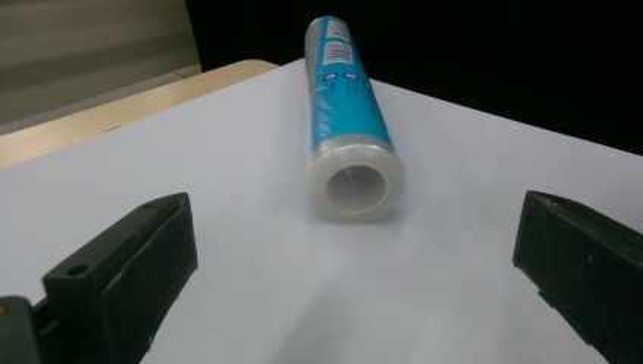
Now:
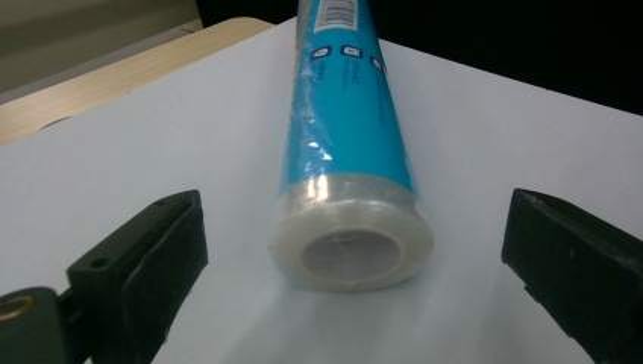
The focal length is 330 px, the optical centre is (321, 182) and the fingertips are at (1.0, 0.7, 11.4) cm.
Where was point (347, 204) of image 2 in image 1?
[354, 147]
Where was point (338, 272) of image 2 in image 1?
[348, 203]
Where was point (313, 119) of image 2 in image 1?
[329, 110]
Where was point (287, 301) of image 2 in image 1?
[313, 230]
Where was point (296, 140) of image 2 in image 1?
[317, 123]
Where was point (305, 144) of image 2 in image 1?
[325, 123]
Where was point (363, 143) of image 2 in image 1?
[360, 121]
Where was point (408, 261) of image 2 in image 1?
[391, 193]
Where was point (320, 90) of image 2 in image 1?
[332, 95]
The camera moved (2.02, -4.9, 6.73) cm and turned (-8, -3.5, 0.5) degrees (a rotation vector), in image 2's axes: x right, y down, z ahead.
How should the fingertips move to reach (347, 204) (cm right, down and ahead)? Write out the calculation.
Match in image 1: (354, 147)
Lens distortion: small
With the camera's turn undone = (354, 147) rotated by (8, 3.5, -0.5) degrees = (375, 98)
Disparity in y = 98 - 204 = -106 px
Pixels from centre = 98 - 182 = -84 px
Depth = (focal length × move down - pixels from centre × move ahead) / disparity = (330 × (-4.9) - (-84) × 6.73) / (-106) = (-1617 - (-565.32)) / (-106) = -1051.68 / (-106) = 9.9 cm
Right of the camera = (x - centre x) × depth / focal length = (347 - 321) × 9.9 / 330 = 0.8 cm
Down from the camera = (y - centre y) × depth / focal length = (204 - 182) × 9.9 / 330 = 0.7 cm
From the fingertips = (right, down, depth) - fingertips = (0.8, 0.7, 9.9) - (1.0, 0.7, 11.4) = (-0.2, 0.0, -1.5) cm
Between the fingers? yes
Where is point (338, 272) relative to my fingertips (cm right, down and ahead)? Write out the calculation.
Match in image 1: (348, 203)
Lens distortion: small
With the camera's turn undone = (348, 203) rotated by (8, 3.5, -0.5) degrees = (368, 156)
Disparity in y = 156 - 272 = -116 px
Pixels from centre = 156 - 182 = -26 px
Depth = (focal length × move down - pixels from centre × move ahead) / disparity = (330 × (-4.9) - (-26) × 6.73) / (-116) = (-1617 - (-174.98)) / (-116) = -1442.02 / (-116) = 12.4 cm
Right of the camera = (x - centre x) × depth / focal length = (338 - 321) × 12.4 / 330 = 0.6 cm
Down from the camera = (y - centre y) × depth / focal length = (272 - 182) × 12.4 / 330 = 3.4 cm
From the fingertips = (right, down, depth) - fingertips = (0.6, 3.4, 12.4) - (1.0, 0.7, 11.4) = (-0.4, 2.7, 1.0) cm
Between the fingers? no
